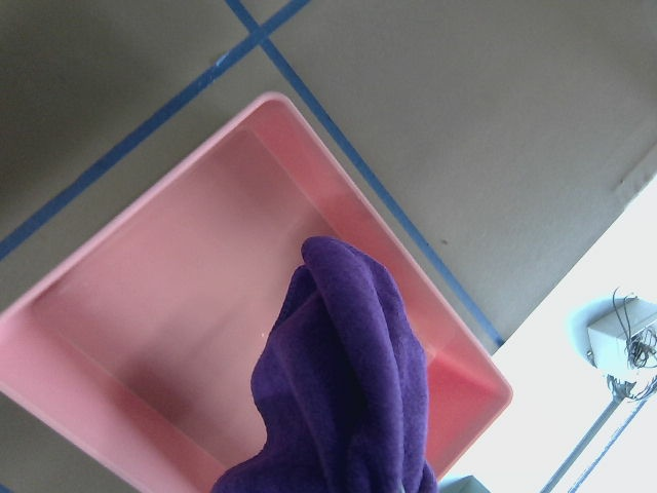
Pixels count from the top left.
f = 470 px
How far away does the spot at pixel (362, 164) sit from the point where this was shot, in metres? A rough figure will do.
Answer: 0.43
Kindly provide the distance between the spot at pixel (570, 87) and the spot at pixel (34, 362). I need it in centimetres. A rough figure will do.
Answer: 55
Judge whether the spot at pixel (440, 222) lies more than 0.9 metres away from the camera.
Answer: nope
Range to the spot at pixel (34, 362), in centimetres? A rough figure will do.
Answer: 32
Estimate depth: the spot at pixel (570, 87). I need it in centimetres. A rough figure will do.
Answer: 50
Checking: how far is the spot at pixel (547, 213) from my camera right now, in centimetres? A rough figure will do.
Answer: 51
